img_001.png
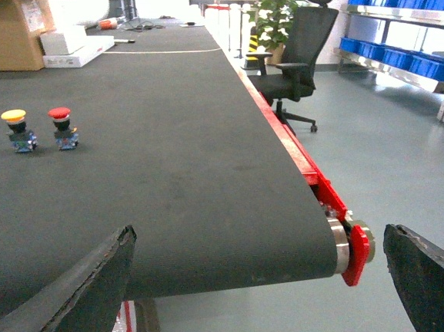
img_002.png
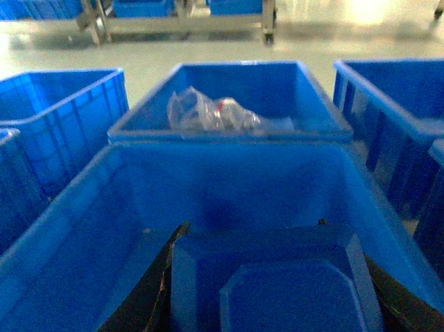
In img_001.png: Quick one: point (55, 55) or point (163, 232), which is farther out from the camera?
point (55, 55)

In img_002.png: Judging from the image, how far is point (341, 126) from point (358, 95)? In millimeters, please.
258 mm

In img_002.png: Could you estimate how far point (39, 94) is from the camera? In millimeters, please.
860 mm

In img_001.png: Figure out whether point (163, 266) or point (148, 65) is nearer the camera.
point (163, 266)

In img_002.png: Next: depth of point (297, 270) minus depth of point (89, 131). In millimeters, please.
-583 mm

